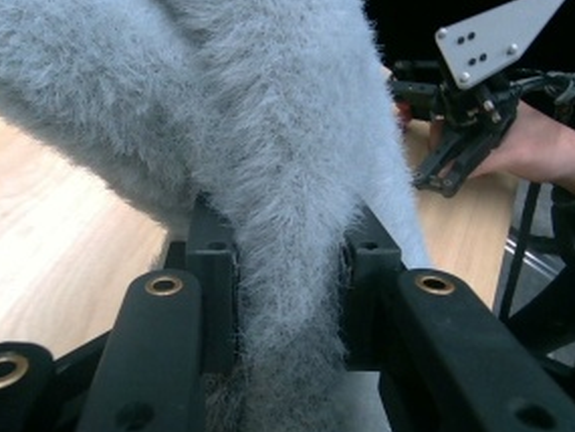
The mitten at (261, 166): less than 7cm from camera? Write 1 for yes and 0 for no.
0
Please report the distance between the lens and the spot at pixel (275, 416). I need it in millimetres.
89mm
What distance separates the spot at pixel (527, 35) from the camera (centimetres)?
32.2cm
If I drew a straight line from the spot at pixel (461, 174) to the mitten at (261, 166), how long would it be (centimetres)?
30.3cm
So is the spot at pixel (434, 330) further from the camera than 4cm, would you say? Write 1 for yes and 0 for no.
1
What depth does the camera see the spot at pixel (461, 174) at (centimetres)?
35.9cm
